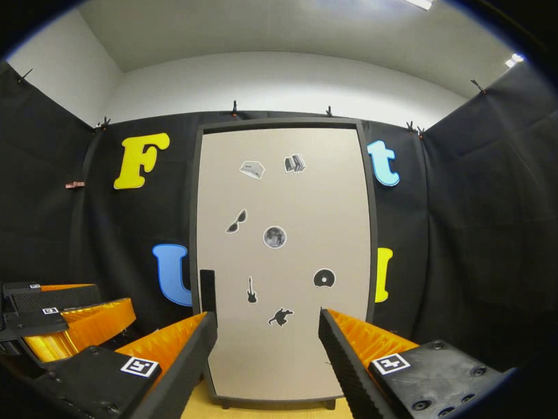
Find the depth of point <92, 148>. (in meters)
Point <92, 148> sits 0.816 meters from the camera.
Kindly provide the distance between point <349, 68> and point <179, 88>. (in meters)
The real-world distance between point <349, 68> and point <179, 88> is approximately 1.532 meters.
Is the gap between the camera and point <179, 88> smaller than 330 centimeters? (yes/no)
Yes
